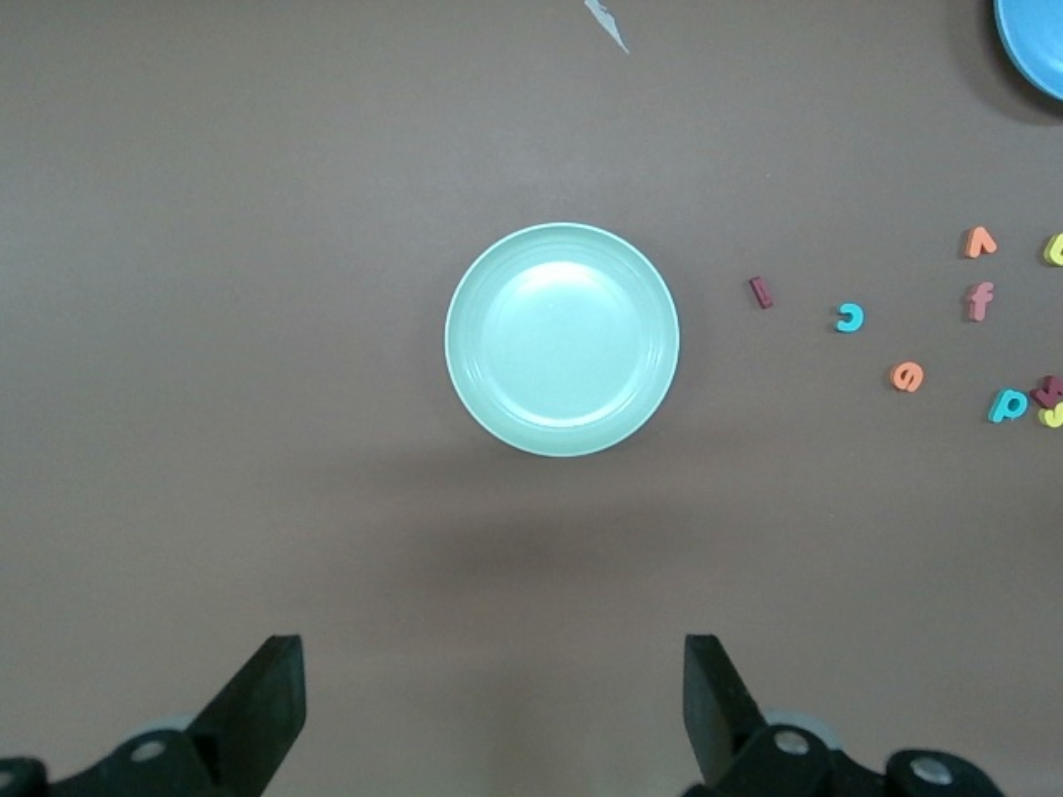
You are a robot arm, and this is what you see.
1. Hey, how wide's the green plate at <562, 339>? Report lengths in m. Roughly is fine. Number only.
0.20
